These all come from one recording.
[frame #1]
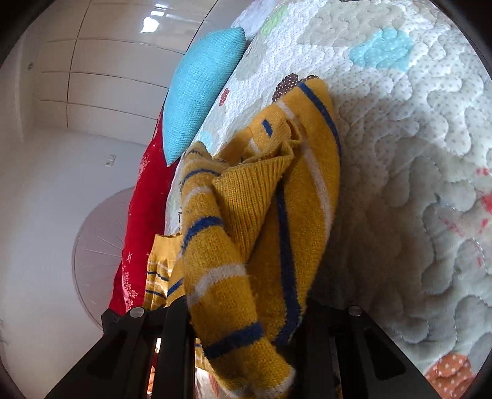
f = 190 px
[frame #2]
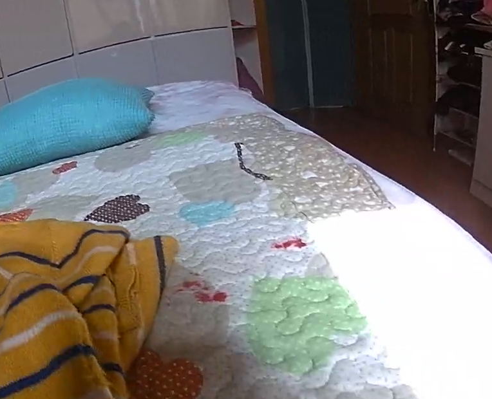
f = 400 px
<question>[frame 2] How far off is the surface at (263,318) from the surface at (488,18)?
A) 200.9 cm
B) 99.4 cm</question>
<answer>A)</answer>
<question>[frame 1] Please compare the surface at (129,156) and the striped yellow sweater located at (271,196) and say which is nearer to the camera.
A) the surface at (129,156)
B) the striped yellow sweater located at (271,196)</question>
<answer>B)</answer>
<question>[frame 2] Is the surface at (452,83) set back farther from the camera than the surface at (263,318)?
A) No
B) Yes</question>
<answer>B)</answer>
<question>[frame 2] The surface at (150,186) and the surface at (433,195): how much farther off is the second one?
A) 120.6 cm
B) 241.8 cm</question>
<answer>A)</answer>
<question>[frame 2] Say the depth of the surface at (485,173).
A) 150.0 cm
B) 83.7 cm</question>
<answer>A)</answer>
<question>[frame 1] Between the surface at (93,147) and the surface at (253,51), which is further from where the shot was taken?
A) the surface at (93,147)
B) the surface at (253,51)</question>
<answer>A)</answer>
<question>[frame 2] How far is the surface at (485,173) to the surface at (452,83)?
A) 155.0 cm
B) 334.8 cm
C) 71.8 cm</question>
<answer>C)</answer>
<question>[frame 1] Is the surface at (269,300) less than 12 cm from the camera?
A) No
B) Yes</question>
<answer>B)</answer>
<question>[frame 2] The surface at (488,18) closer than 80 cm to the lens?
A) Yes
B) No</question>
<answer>B)</answer>
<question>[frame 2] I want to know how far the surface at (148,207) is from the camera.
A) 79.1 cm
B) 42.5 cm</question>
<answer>B)</answer>
